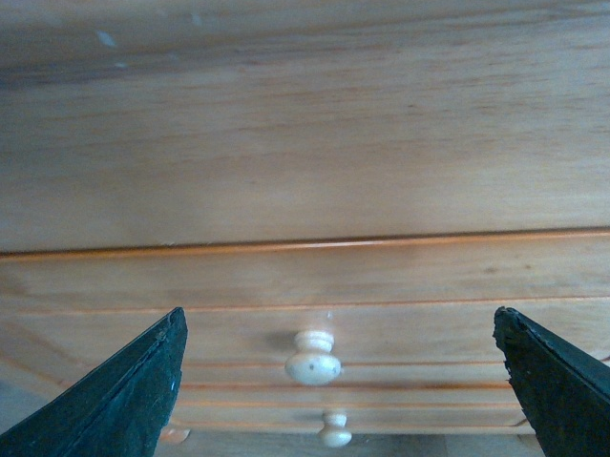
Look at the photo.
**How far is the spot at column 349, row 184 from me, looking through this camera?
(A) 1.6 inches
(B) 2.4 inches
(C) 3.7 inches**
C

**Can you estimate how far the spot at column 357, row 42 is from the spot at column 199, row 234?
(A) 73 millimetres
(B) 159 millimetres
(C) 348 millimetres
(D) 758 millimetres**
A

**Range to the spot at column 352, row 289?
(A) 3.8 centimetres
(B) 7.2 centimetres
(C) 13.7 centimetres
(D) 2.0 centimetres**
C

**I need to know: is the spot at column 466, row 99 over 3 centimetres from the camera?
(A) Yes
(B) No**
A

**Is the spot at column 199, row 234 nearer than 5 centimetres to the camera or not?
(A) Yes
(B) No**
B

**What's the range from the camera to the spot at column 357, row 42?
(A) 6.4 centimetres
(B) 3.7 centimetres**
A

